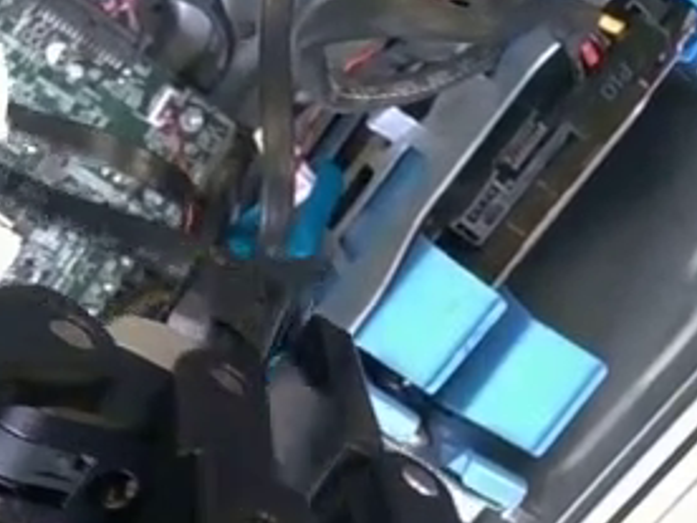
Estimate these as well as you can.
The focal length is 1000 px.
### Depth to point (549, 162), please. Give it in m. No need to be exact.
0.22

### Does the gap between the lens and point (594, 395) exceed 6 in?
yep

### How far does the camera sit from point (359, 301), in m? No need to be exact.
0.22

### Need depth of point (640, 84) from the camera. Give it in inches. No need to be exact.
8

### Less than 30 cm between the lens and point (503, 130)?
yep

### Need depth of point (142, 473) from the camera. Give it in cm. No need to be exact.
11

